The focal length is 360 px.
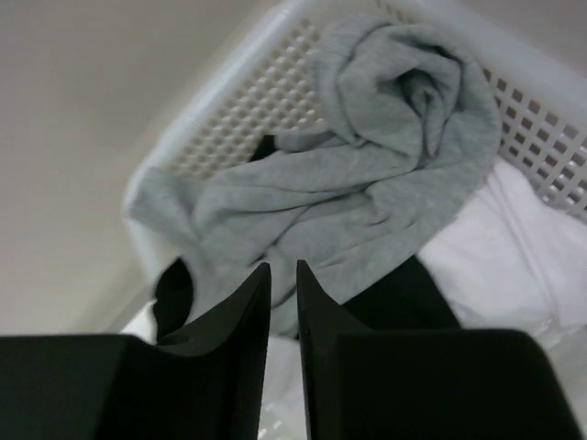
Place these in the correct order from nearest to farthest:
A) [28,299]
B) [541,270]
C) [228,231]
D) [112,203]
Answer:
[541,270]
[228,231]
[112,203]
[28,299]

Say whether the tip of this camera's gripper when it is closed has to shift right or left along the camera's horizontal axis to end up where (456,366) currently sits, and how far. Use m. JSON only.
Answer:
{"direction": "right", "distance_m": 0.019}

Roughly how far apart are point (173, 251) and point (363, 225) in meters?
0.143

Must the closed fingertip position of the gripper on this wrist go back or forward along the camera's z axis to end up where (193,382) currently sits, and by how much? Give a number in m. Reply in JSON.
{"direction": "back", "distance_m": 0.101}

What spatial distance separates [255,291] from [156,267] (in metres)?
0.180

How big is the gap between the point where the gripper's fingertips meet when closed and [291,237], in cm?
11.5

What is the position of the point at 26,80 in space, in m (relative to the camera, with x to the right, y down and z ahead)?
(-0.155, -0.082, 0.205)

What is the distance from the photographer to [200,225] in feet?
0.894

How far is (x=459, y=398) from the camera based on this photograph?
0.030 metres

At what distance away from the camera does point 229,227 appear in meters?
0.275

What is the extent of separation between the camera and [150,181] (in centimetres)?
28.0

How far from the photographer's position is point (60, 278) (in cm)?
34.3

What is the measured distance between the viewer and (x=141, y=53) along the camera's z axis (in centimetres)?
23.0

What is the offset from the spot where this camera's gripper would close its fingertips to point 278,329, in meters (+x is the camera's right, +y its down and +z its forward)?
(-0.006, 0.047, 0.077)

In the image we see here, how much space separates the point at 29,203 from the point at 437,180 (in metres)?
0.290

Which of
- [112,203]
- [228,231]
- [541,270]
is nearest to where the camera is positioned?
[541,270]

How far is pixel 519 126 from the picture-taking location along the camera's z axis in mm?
196

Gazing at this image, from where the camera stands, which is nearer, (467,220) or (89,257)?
(467,220)

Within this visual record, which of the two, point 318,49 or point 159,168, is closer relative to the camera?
point 318,49

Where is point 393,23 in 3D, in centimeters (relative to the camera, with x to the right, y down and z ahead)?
(5.9, -12.0, 21.4)

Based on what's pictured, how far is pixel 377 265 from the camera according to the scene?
23.5 centimetres

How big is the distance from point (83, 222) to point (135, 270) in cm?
10.5

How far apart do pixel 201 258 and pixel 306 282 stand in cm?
16.1

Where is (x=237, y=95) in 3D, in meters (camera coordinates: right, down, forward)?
(-0.044, -0.098, 0.276)

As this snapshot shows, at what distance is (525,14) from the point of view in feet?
0.566

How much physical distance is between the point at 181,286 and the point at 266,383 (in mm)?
87
